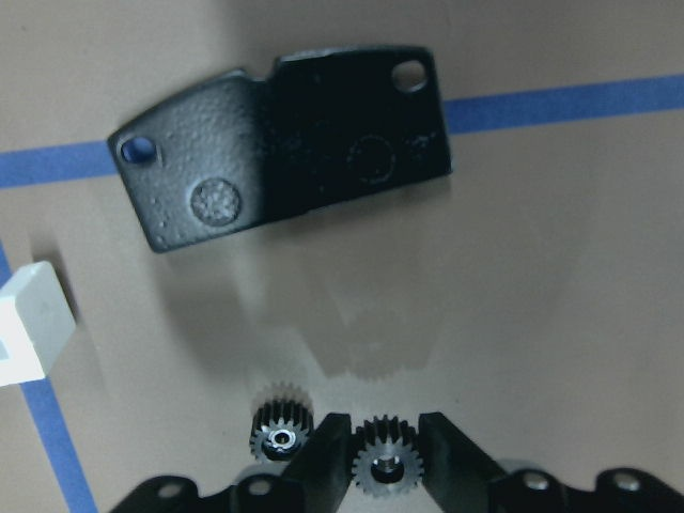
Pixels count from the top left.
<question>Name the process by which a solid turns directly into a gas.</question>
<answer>Sublimation</answer>
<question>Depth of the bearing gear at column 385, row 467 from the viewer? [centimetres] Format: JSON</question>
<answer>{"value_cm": 14.5}</answer>
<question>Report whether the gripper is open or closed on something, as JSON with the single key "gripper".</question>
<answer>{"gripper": "closed"}</answer>
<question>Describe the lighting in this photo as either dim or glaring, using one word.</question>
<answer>Dim</answer>
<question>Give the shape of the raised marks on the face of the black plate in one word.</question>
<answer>Circular</answer>
